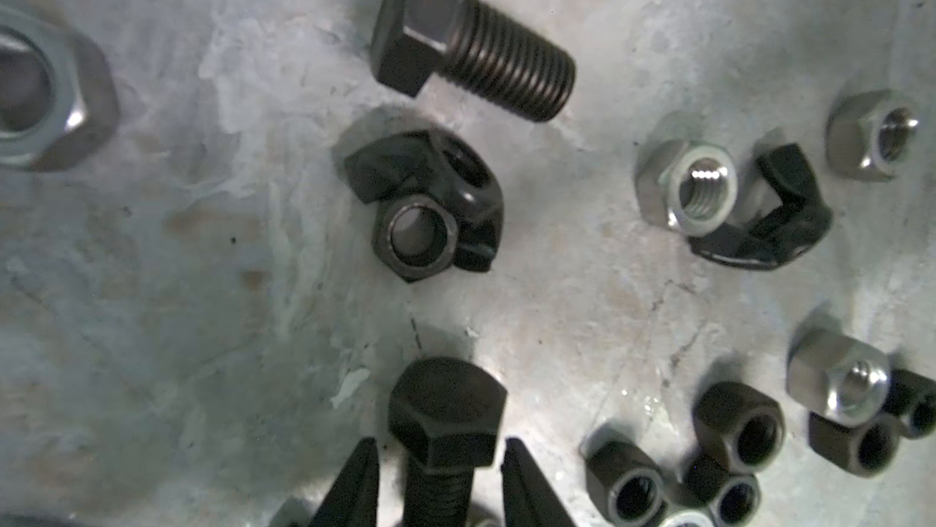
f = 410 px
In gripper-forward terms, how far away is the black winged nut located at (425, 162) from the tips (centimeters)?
1.7
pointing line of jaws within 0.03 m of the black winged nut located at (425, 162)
no
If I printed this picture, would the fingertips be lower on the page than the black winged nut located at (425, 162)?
yes
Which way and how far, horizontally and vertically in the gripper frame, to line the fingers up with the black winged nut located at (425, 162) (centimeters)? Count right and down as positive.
(-0.2, -6.1)
